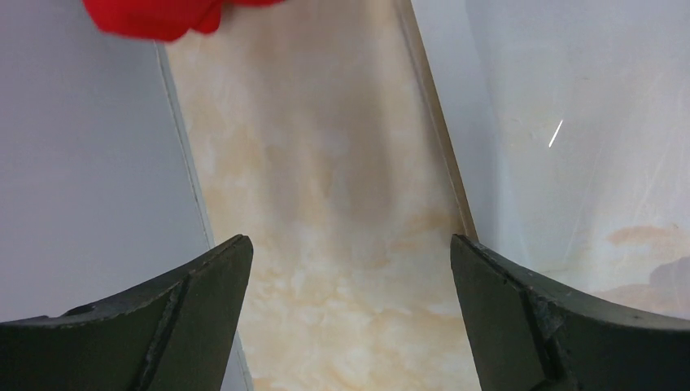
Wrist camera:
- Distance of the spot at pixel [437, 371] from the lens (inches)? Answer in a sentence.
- The camera is separated from the spot at pixel [437, 371] by 6.9 in.
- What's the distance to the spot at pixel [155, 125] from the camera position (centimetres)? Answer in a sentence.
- Measured from the camera, the spot at pixel [155, 125] is 24.0 cm away.
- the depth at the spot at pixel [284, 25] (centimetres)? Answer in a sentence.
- In this image, the depth of the spot at pixel [284, 25] is roughly 15.5 cm.
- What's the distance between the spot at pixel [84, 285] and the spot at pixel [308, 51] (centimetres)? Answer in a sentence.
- Measured point to point, the spot at pixel [84, 285] and the spot at pixel [308, 51] are 18.6 cm apart.
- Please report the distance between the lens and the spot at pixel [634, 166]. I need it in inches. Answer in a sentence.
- From the lens, the spot at pixel [634, 166] is about 4.6 in away.
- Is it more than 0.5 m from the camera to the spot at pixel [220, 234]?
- no
